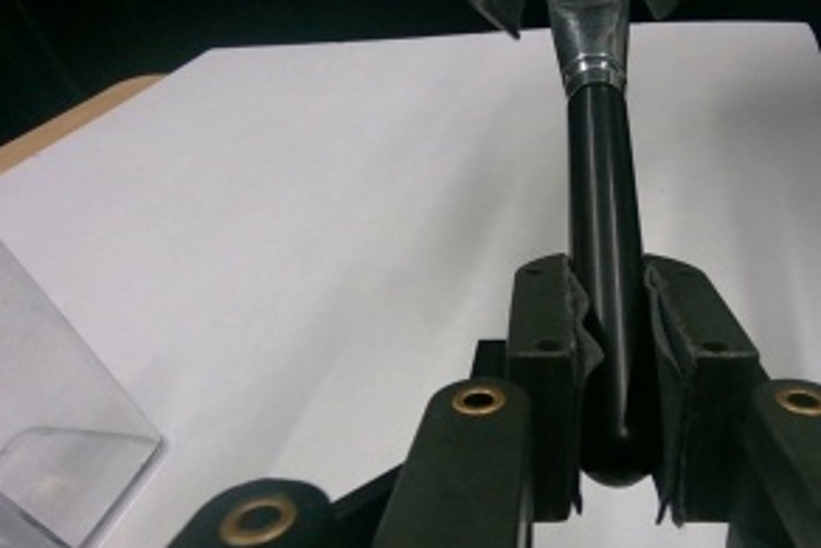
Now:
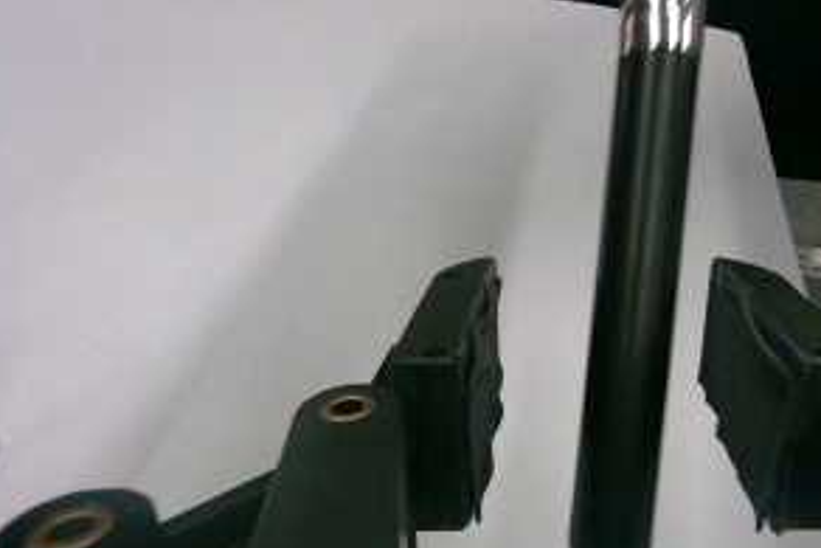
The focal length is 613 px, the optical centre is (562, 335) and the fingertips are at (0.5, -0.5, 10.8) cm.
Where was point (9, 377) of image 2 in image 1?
[174, 391]
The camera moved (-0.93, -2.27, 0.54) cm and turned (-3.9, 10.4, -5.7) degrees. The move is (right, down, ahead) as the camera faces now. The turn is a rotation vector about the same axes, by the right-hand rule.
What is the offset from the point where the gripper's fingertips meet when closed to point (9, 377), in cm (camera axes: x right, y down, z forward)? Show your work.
In image 1: (174, 391)
Lens distortion: small
Without the rotation = (174, 391) rotated by (3.9, -10.4, 5.7) degrees = (-5, 304)
Parallax in y = 304 - 377 = -73 px
Pixels from centre = 304 - 335 = -31 px
Depth = (focal length × move down - pixels from centre × move ahead) / parallax = (613 × (-2.27) - (-31) × 0.54) / (-73) = (-1391.51 - (-16.74)) / (-73) = -1374.77 / (-73) = 18.8 cm
Right of the camera ≈ -17.2 cm
Down from the camera ≈ 1.3 cm
From the fingertips = (right, down, depth) - fingertips = (-17.2, 1.3, 18.8) - (0.5, -0.5, 10.8) = (-17.7, 1.8, 8.0) cm
Between the fingers? no
